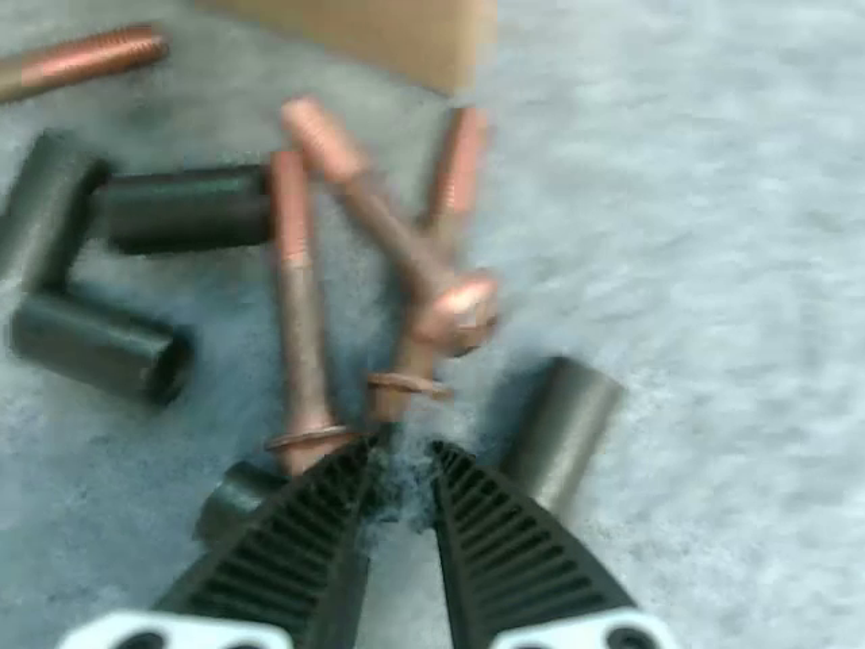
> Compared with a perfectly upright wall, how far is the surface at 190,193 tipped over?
around 85°
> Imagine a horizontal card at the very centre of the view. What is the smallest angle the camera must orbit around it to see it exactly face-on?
around 9°
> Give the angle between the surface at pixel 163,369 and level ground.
around 89°
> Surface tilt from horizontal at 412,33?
around 89°
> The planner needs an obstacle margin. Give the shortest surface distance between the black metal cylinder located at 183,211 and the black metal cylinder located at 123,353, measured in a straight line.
around 1.2 cm
